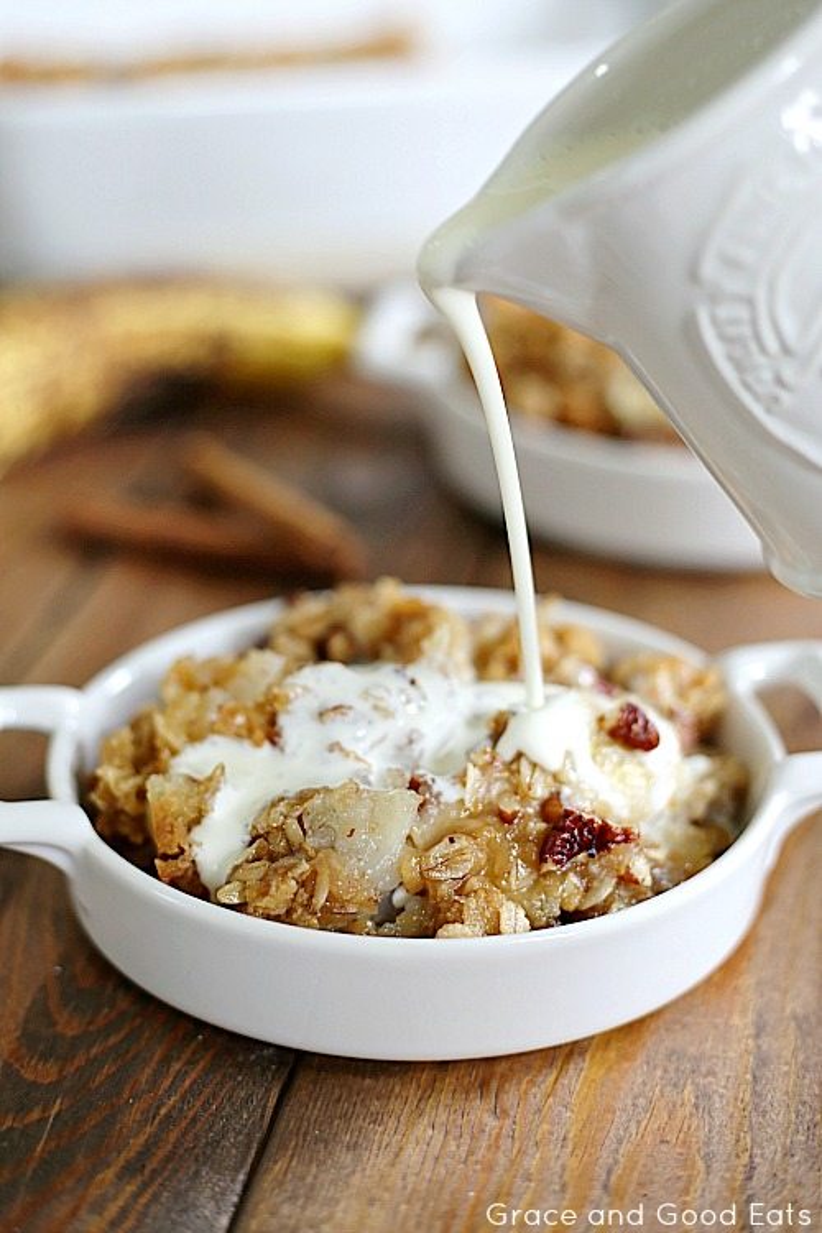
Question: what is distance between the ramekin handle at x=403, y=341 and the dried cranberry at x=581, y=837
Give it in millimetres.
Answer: 245

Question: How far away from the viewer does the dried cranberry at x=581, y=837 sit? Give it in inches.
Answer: 15.9

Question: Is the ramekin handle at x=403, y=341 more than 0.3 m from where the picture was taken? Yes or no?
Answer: Yes

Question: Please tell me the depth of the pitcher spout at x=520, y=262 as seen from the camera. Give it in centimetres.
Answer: 36.4

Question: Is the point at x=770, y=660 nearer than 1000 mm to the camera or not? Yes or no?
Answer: Yes

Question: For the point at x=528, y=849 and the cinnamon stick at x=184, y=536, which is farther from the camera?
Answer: cinnamon stick at x=184, y=536

